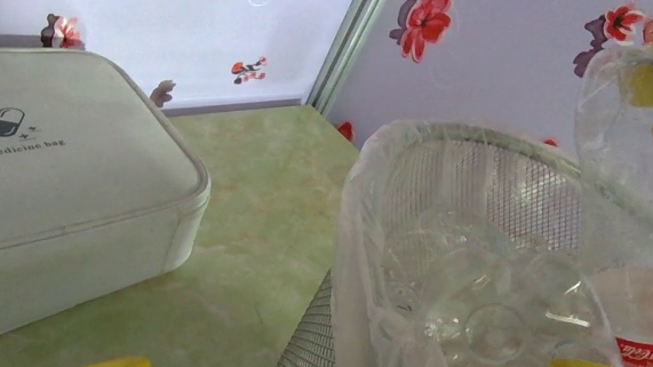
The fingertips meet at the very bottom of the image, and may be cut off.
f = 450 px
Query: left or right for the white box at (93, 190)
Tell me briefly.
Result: Should be left.
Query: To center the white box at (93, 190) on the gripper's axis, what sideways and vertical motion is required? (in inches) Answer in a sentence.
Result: It's 8 in to the left and 3 in down.
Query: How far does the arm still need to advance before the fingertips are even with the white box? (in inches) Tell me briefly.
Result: 9 in ahead.
